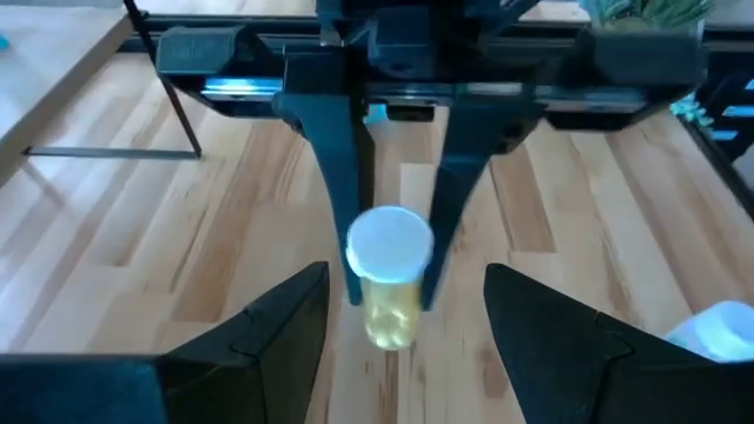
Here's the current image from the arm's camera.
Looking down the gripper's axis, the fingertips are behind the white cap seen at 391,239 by 0.3 inches.
